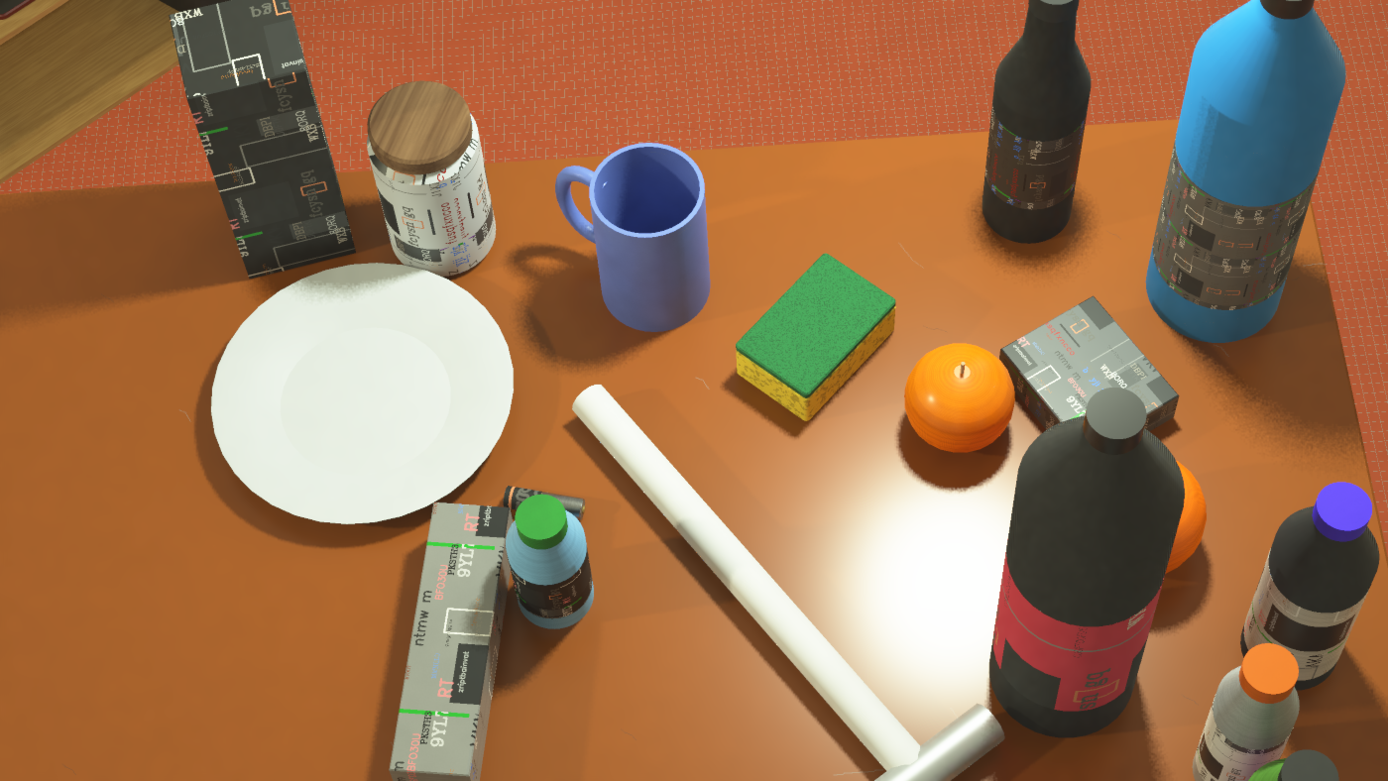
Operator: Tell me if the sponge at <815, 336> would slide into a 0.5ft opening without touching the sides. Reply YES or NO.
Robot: YES
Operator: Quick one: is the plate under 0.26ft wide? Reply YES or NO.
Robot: NO
